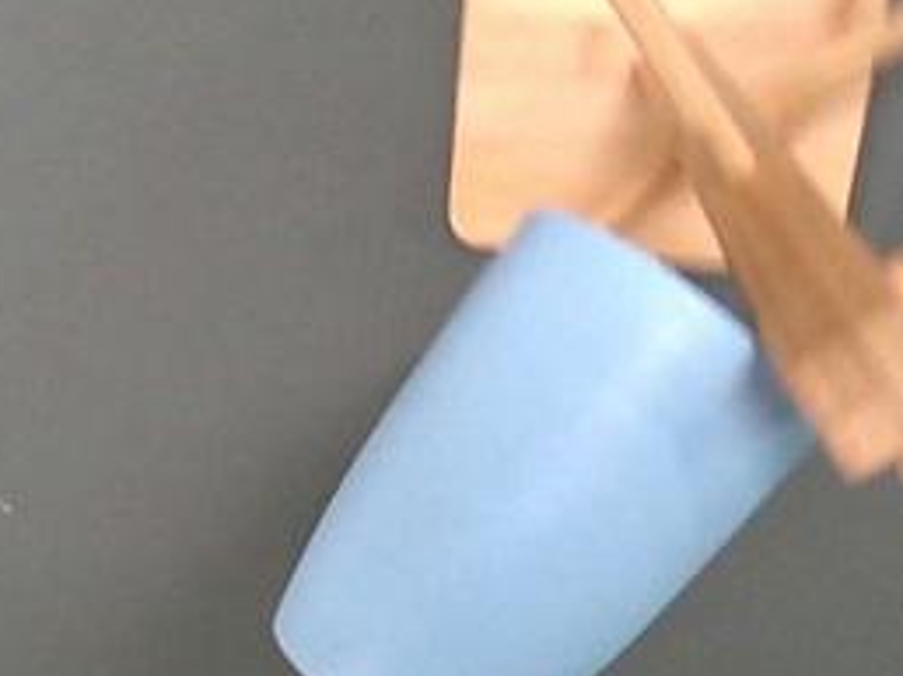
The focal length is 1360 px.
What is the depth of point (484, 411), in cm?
26.6
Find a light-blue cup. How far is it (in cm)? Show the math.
Pixel: (586, 432)
Edges: (400, 392), (654, 618)
Size in the image = sqrt((654 - 400)^2 + (618 - 392)^2) = 340 px
Actual size ≈ 6.9 cm
Distance from the camera = focal length * actual size / size in the image = 1360 * 6.9 / 340 = 27.6 cm
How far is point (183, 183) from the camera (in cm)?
59.3
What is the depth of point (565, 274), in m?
0.266
